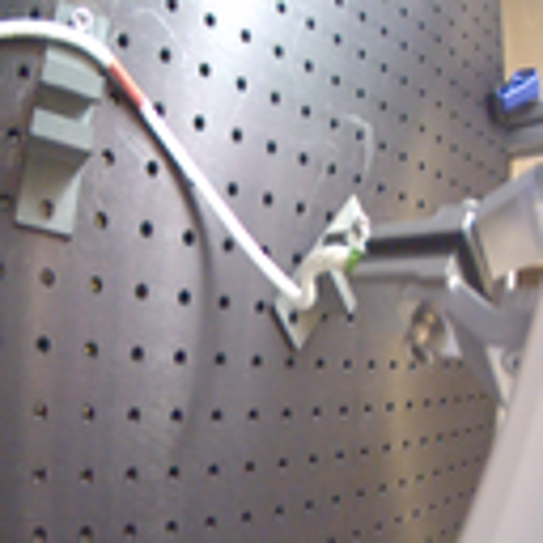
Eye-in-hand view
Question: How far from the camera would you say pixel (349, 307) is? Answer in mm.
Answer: I'd say 273 millimeters.

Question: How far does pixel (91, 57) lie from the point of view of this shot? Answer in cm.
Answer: Its depth is about 20.6 centimeters.

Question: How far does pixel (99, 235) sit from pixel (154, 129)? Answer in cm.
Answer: Around 5.2 centimeters.

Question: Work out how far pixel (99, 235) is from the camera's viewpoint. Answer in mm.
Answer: 215 millimeters from the camera.

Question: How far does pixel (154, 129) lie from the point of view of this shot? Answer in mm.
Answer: Maybe 228 millimeters.

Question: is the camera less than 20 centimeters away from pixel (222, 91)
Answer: no

